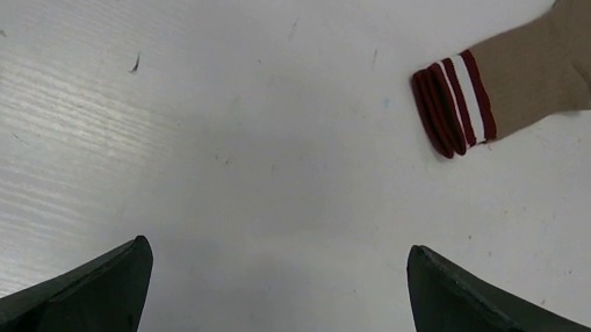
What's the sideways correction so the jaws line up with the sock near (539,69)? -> right 8.1 in
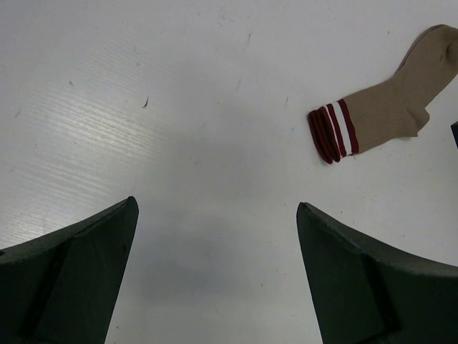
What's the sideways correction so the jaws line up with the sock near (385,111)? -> right 8.7 in
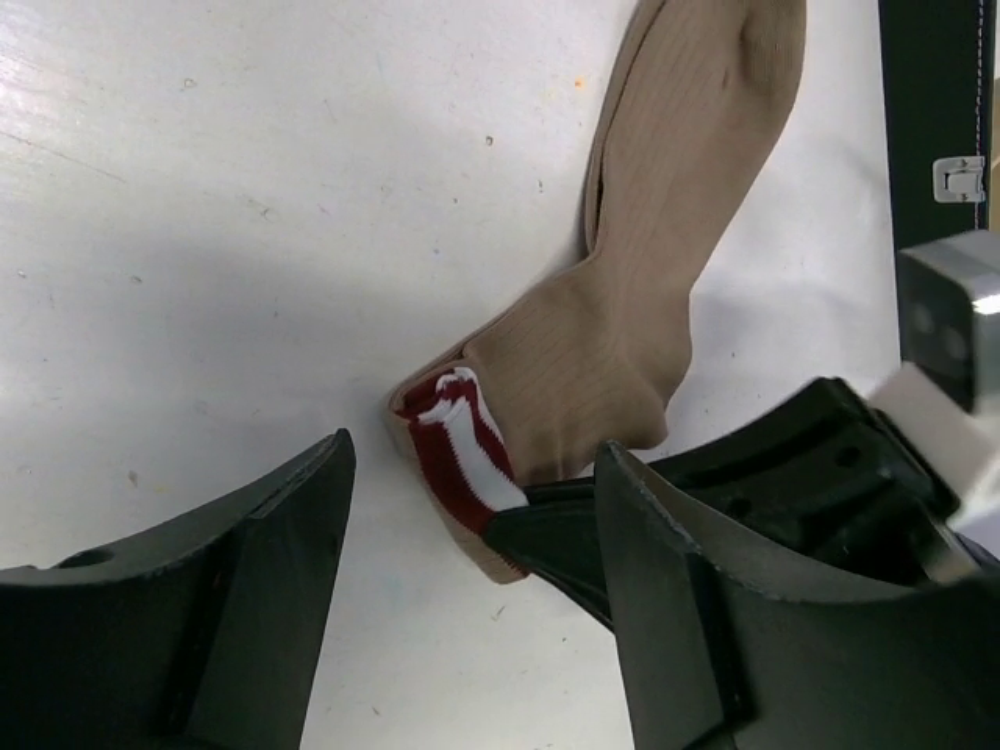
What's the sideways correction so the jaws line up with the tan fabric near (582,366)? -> right 1.5 in
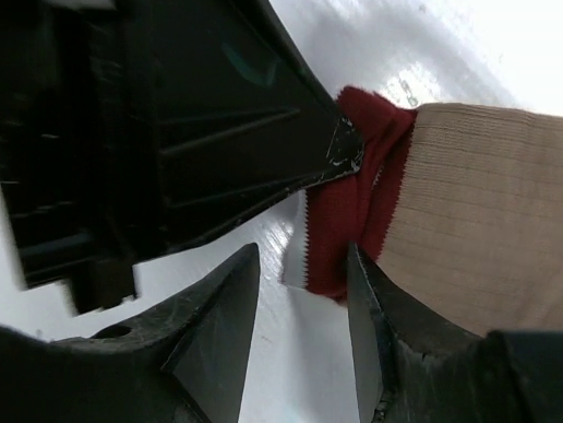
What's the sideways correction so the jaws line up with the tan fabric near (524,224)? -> right 3.0 in
